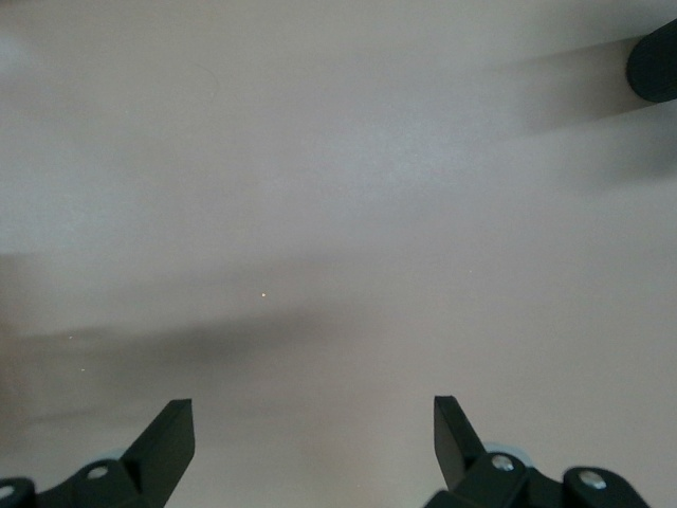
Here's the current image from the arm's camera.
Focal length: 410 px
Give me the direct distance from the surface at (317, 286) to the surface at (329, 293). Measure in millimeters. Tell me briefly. About 21 mm, straight-line.
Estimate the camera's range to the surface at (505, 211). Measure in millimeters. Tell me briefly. Around 595 mm.
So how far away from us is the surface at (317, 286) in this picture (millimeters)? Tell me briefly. I'd estimate 616 mm.
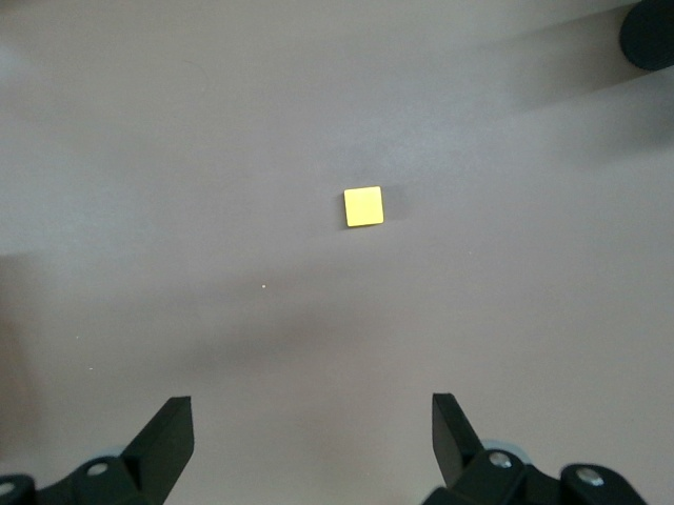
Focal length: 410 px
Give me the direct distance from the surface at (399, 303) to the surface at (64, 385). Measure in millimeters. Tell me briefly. About 556 mm, straight-line.
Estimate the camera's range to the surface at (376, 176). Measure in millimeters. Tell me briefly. Around 590 mm.
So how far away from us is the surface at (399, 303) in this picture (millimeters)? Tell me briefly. I'd estimate 615 mm.
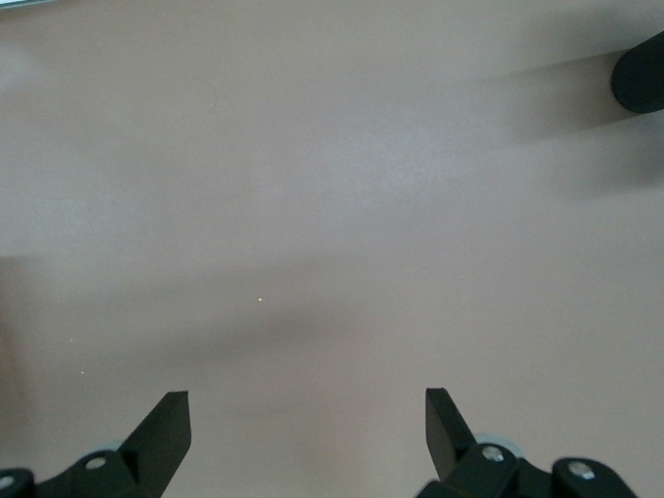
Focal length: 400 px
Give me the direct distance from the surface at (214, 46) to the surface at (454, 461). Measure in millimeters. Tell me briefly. About 621 mm, straight-line.
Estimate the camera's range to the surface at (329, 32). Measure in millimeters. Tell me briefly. Around 573 mm.
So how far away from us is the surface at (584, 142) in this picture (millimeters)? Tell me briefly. I'd estimate 584 mm.
